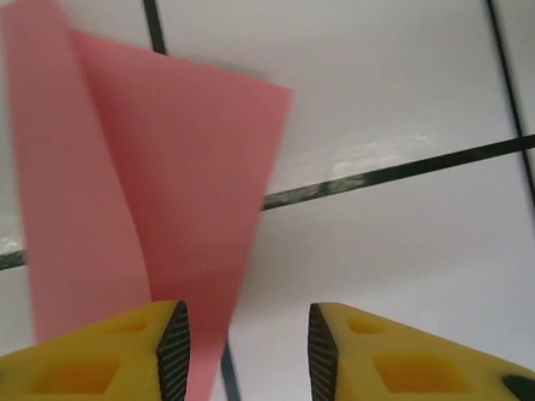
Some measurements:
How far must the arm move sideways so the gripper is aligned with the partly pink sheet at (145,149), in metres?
left 0.028
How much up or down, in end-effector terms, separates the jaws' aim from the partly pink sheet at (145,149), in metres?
up 0.015
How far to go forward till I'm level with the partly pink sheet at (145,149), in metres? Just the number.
0.047
